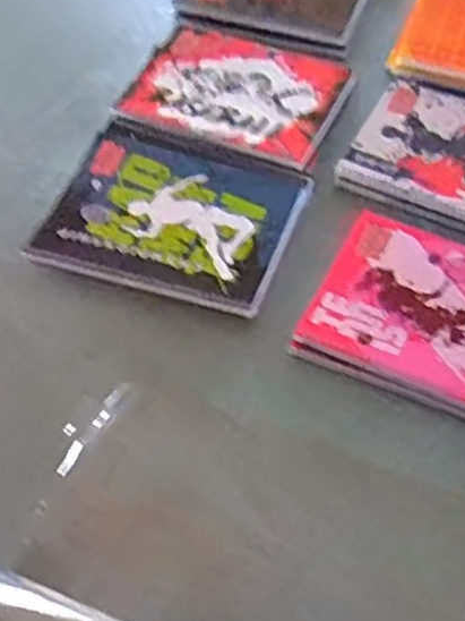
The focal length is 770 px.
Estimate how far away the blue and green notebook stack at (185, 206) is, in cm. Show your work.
Edges: (65, 188), (284, 250)
Physical span ≈ 19.3 cm
Span in the image = √((284 − 65)² + (250 − 188)²) = 228 px
Depth = focal length × physical span / span in the image = 770 × 19.3 / 228 = 65.2 cm
